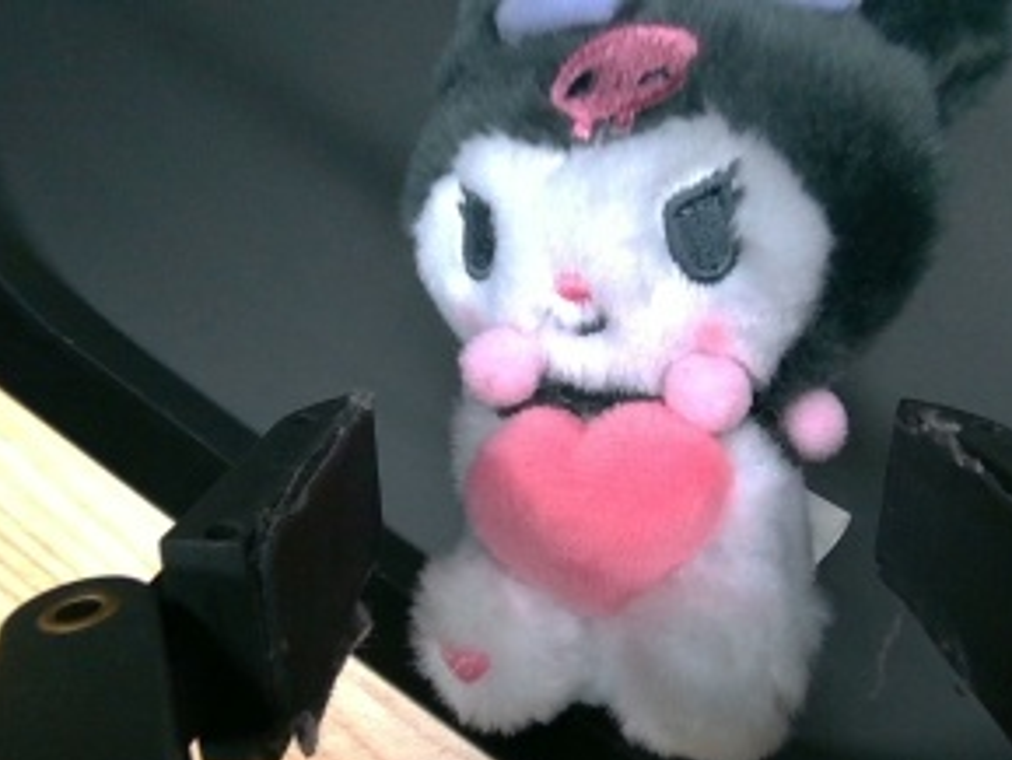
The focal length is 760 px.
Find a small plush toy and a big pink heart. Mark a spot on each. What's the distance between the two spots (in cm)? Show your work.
Small plush toy: pixel (674, 180), depth ≈ 8.9 cm
Big pink heart: pixel (597, 499), depth ≈ 8.7 cm
Offset across the image ≈ 3.8 cm
Depth offset = 8.9 − 8.7 = 0.2 cm
Total distance = √(offset across the image² + depth offset²) = √(3.8² + 0.2²) = 3.8 cm
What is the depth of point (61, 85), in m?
0.15
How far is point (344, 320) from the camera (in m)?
0.14
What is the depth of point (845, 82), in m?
0.09
